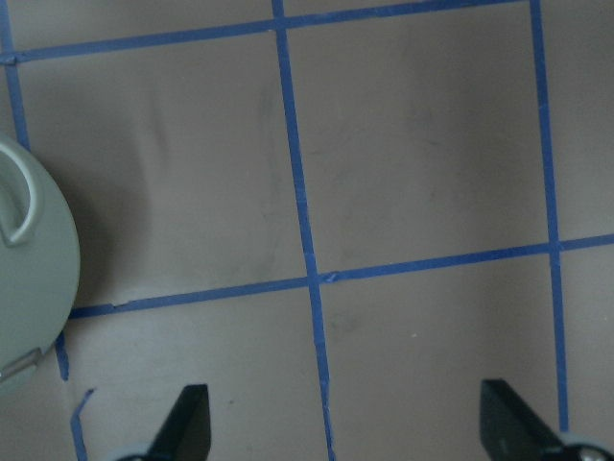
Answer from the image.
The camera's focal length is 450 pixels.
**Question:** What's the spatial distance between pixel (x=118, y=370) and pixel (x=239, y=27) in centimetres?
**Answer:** 34.0

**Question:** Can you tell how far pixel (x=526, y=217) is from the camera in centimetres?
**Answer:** 43.0

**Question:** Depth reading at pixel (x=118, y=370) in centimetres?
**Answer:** 42.8

